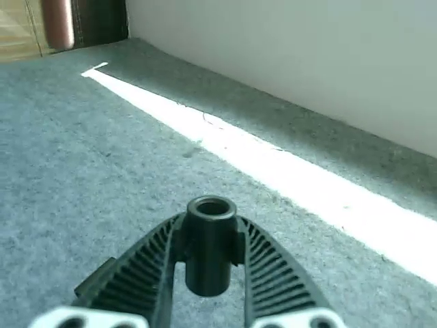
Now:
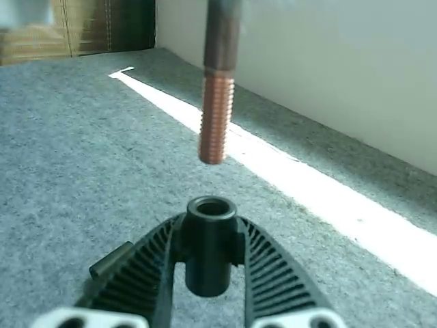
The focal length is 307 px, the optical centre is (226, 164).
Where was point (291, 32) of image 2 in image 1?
[265, 14]
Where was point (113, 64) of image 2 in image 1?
[85, 61]
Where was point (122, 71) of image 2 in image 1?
[95, 68]
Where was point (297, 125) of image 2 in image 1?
[279, 111]
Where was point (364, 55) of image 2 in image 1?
[342, 33]
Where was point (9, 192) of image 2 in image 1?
out of view
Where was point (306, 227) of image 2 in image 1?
[292, 220]
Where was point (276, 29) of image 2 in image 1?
[250, 11]
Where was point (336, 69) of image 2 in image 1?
[314, 50]
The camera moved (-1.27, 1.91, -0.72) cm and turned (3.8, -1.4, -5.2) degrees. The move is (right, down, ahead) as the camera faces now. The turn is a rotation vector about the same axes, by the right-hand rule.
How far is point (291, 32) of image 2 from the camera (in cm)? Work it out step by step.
In image 1: (265, 14)
Lens distortion: small
Corrected for the turn = (265, 14) rotated by (-3.8, 1.4, 5.2) degrees = (284, 42)
Disparity in y = 42 - 32 = 10 px
Pixels from centre = 42 - 164 = -122 px
Depth = (focal length * move down - pixels from centre * move ahead) / disparity = (307 * 1.91 - (-122) * (-0.72)) / 10 = (586.37 - 87.84) / 10 = 498.53 / 10 = 49.9 cm
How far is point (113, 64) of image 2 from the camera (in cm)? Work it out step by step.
In image 1: (85, 61)
Lens distortion: small
Corrected for the turn = (85, 61) rotated by (-3.8, 1.4, 5.2) degrees = (105, 73)
Disparity in y = 73 - 64 = 9 px, too small to triangulate
Depth ≈ 60.7 cm
